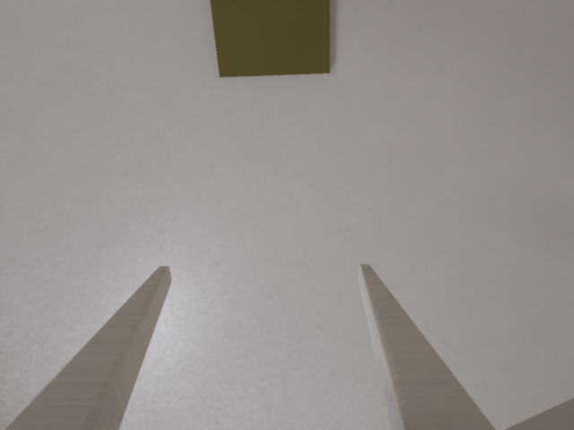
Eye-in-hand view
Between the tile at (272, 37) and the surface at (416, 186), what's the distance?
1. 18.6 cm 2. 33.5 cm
1. 18.6 cm
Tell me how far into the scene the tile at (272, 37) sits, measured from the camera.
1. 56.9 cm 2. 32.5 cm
2. 32.5 cm
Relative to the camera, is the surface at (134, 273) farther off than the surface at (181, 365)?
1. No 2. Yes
1. No
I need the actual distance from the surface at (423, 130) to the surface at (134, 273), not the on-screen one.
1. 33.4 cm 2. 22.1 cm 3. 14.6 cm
1. 33.4 cm
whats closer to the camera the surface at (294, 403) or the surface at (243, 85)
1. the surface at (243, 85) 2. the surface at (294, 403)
1. the surface at (243, 85)
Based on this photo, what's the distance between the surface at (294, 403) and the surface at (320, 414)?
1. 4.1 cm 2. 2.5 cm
1. 4.1 cm
